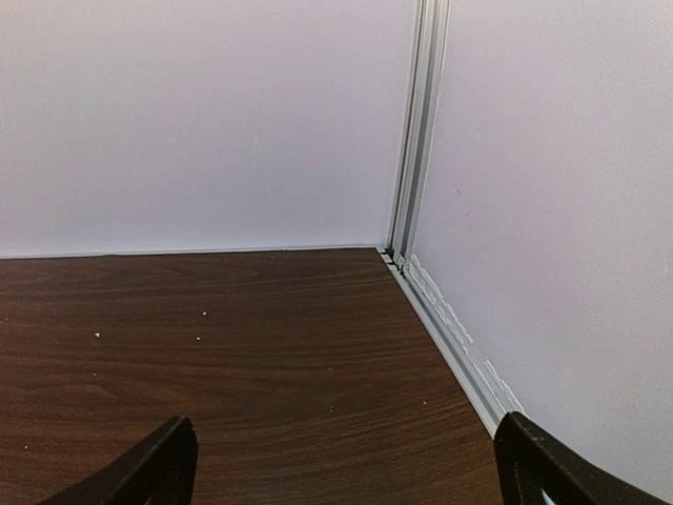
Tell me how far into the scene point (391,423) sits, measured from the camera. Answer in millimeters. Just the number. 247
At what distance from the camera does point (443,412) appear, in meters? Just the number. 0.257
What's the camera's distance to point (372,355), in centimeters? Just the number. 31.5
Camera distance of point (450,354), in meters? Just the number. 0.321
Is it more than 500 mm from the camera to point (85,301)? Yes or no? no
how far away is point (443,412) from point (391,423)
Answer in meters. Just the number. 0.044
